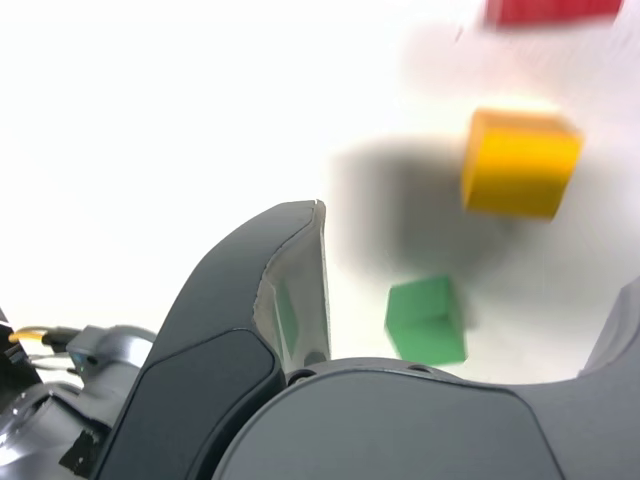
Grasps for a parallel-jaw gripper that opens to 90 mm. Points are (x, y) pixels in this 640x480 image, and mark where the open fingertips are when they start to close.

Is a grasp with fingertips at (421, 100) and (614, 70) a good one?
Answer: No

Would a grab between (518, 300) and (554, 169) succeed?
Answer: No

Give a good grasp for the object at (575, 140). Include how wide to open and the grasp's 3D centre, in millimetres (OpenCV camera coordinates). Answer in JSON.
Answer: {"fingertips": [[427, 164], [605, 141]], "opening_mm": 83, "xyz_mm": [99, -45, 199]}

